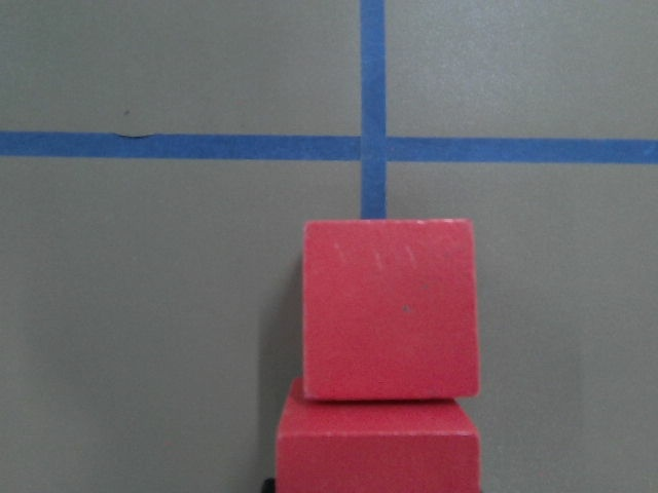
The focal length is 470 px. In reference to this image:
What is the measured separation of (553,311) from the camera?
0.18 m

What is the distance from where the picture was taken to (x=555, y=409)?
182 millimetres

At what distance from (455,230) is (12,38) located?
19.4 centimetres

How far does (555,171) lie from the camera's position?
0.19 meters

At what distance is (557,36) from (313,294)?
0.15 meters

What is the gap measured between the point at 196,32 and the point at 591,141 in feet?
0.55

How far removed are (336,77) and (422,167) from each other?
0.05m

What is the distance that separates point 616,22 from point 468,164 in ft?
0.28

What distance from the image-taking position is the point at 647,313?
0.608ft

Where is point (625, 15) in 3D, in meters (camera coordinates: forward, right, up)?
(0.195, 0.122, 0.095)

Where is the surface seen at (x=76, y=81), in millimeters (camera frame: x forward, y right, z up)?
(192, -103, 66)

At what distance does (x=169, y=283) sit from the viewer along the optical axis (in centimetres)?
18.6

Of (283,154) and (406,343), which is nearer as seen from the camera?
(406,343)

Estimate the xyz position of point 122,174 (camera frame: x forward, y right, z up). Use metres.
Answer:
(0.190, -0.082, 0.028)

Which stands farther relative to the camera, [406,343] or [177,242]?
[177,242]

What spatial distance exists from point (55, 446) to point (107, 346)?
0.04 metres

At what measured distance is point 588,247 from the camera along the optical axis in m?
0.19

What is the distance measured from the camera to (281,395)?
183mm

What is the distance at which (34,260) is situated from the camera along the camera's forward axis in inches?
7.36

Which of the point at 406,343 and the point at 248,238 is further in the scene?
the point at 248,238

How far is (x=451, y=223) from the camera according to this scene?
0.14 m
